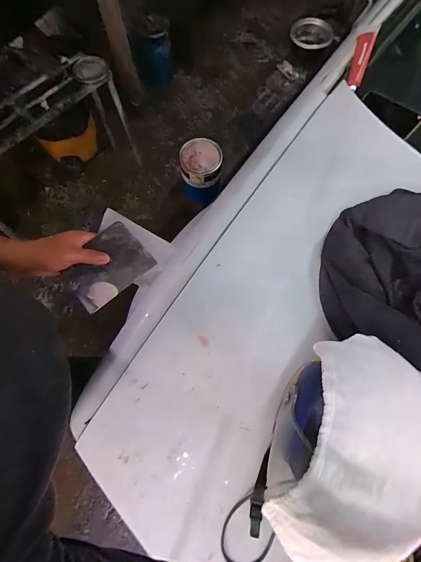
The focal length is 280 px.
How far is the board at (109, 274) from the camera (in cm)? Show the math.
Opposite edges: (75, 295), (141, 243)
Physical size ≈ 14.2 cm
Size in pixels = √((141 − 75)² + (295 − 243)²) = 84 px
Distance from the camera = focal length × physical size / size in pixels = 280 × 14.2 / 84 = 47.3 cm
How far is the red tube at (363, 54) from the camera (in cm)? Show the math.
Opposite edges: (372, 27), (352, 89)
Physical size ≈ 19.1 cm
Size in pixels = √((372 − 352)² + (89 − 27)²) = 65 px
Distance from the camera = focal length × physical size / size in pixels = 280 × 19.1 / 65 = 82.3 cm
